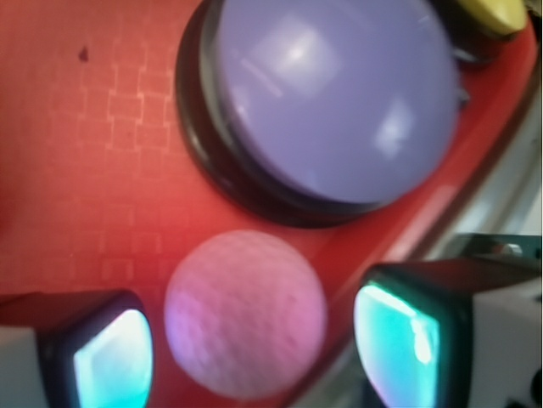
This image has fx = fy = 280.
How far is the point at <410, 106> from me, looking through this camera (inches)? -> About 2.7 inches.
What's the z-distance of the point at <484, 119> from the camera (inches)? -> About 4.2 inches.
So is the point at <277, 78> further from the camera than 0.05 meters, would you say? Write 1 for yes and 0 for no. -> 1
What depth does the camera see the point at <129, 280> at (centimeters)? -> About 8.4 centimeters.
